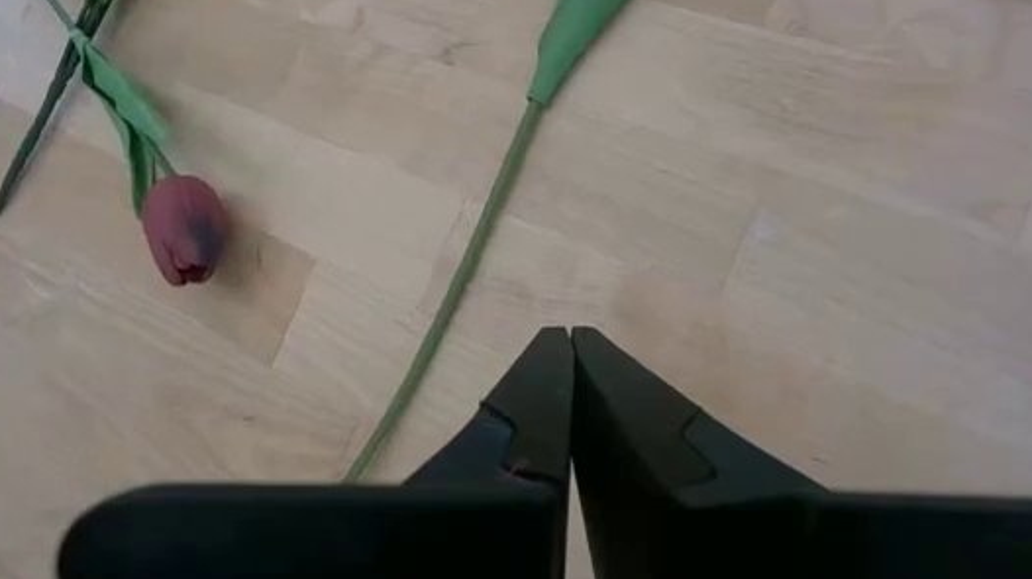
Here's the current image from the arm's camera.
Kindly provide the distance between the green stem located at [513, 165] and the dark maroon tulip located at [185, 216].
approximately 13.4 centimeters
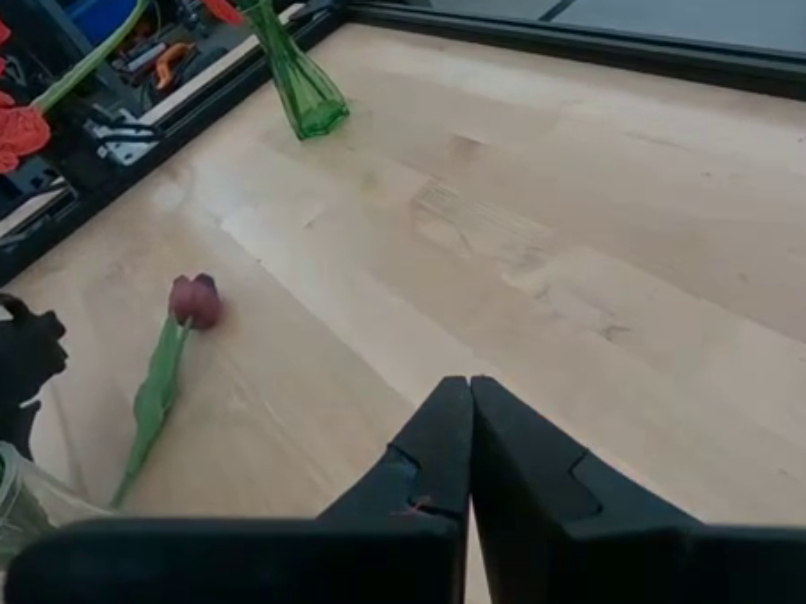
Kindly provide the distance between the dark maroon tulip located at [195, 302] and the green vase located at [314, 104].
approximately 23.9 centimeters
